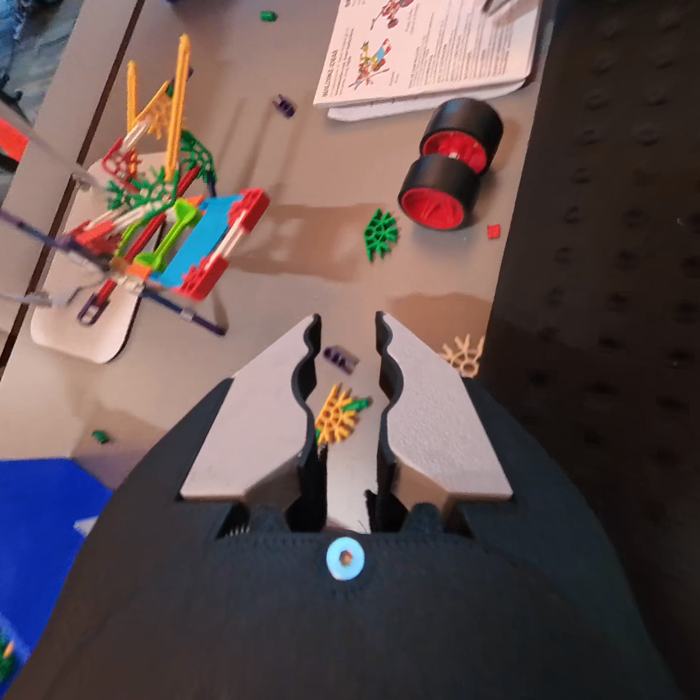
Question: Say the depth of the spot at (496, 306). I need it in cm. Round it.
Answer: 16 centimetres

Question: Give me the depth of the spot at (403, 176). I need it in cm. Round it.
Answer: 21 centimetres

Question: What is the distance between the camera and the spot at (44, 52), in cm? Round it.
Answer: 271 centimetres

Question: In this image, is the spot at (183, 413) over 30 centimetres away from the camera?
Answer: No

Question: Which lies at the greater depth: the spot at (385, 281) or the spot at (98, 352)?
Answer: The spot at (98, 352)

